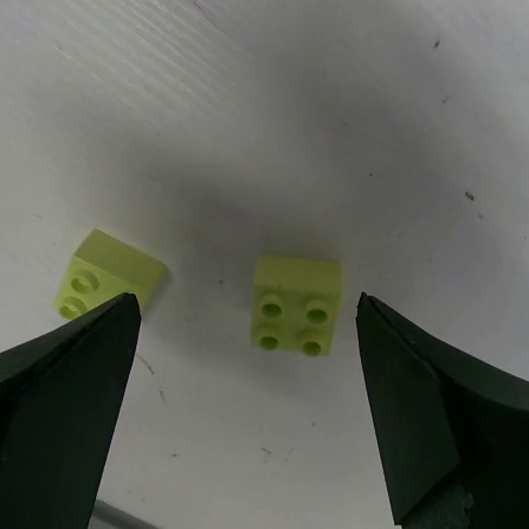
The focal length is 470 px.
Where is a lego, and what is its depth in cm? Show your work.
Location: (296, 291)
Endpoints: (291, 350), (300, 259)
Size in pixels = sqrt((300 - 291)^2 + (350 - 259)^2) = 91 px
True size ≈ 3.5 cm
Depth = focal length * true size / size in pixels = 470 * 3.5 / 91 = 18.1 cm
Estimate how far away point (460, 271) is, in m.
0.173
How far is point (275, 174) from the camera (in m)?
0.160
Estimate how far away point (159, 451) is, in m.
0.268
